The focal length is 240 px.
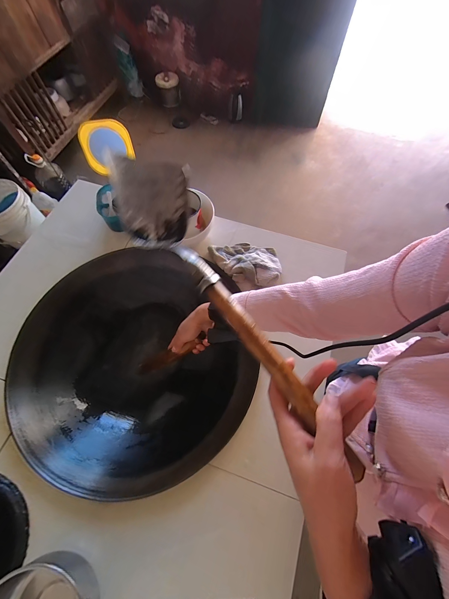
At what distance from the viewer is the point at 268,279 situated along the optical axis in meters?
0.636

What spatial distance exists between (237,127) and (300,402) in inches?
110.54

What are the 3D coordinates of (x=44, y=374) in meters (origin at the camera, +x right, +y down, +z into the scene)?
(-0.432, 0.180, 0.585)

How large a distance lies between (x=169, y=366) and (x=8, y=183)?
1.669m

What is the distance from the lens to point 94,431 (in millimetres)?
577

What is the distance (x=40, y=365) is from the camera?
587 millimetres

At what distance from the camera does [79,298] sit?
2.169 feet

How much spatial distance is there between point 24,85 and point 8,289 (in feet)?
5.818

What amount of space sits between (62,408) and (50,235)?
48.1 cm

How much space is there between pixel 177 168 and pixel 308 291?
246 mm

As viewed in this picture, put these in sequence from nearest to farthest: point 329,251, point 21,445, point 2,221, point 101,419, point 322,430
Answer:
point 322,430 < point 21,445 < point 101,419 < point 329,251 < point 2,221

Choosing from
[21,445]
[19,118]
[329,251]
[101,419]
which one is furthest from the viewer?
[19,118]

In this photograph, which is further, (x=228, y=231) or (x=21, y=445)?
(x=228, y=231)

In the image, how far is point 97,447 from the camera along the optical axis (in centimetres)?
54.9

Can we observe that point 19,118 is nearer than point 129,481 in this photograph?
No

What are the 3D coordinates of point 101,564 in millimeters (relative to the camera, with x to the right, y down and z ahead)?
(-211, 456, 420)

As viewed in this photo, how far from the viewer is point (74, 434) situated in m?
0.555

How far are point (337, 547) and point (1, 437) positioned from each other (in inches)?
25.85

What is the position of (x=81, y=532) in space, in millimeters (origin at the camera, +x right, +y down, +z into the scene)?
(-262, 428, 448)

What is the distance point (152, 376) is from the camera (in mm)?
668

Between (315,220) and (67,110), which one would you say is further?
(67,110)

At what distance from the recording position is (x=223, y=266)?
0.653m

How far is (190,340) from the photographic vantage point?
552mm
